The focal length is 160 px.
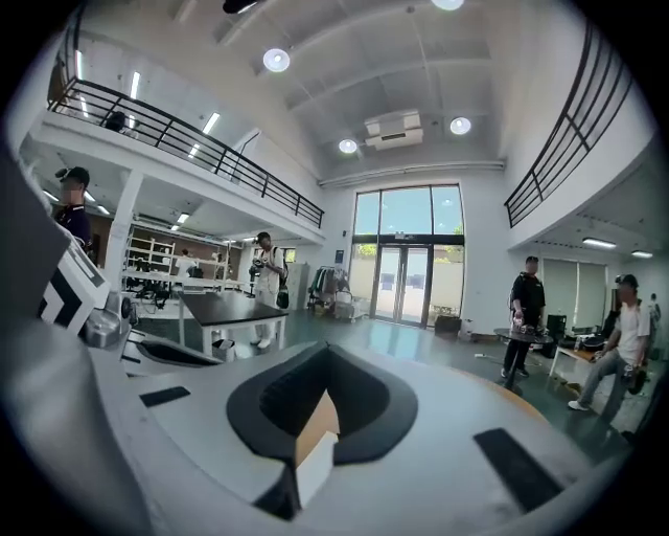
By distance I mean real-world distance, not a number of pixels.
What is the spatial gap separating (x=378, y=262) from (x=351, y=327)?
2097mm

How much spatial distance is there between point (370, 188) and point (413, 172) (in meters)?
1.47

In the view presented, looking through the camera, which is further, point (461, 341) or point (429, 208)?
point (429, 208)

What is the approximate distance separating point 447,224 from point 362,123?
3741 mm

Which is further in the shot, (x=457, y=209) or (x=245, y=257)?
(x=245, y=257)

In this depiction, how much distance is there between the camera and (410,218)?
13.869 feet

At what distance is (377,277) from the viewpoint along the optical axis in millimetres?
4568

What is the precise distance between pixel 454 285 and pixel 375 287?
2.16 metres

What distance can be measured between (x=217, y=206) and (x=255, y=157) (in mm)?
1569

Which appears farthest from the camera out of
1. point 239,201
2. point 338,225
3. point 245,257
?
point 245,257

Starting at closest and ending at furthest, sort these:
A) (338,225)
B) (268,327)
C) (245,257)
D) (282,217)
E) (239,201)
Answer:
(268,327)
(239,201)
(282,217)
(338,225)
(245,257)

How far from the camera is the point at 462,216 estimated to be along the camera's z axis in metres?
3.38

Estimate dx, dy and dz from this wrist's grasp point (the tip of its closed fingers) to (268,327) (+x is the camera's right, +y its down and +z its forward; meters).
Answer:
(-0.847, 0.789, 1.883)

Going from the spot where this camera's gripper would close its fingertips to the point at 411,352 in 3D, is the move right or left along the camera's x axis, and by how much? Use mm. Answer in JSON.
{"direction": "right", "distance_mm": 1379}

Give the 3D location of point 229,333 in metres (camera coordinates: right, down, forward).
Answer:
(-1.653, 1.110, 2.199)

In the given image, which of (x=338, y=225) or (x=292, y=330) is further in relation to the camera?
(x=338, y=225)

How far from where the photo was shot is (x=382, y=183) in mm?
4582

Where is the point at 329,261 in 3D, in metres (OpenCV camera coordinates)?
(-0.028, -0.145, 5.198)

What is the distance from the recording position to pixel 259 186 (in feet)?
11.34

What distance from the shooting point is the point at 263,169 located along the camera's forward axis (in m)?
3.50

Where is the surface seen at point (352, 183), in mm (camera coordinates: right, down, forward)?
(748, -2757, 4925)

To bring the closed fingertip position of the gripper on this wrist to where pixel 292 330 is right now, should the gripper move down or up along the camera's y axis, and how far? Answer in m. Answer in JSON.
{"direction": "down", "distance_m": 1.245}

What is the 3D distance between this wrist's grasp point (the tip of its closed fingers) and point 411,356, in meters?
2.81

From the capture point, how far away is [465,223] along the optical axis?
10.653 feet

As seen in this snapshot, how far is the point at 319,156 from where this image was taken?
15.987ft

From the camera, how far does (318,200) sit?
5410 mm

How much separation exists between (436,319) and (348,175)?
4878 millimetres
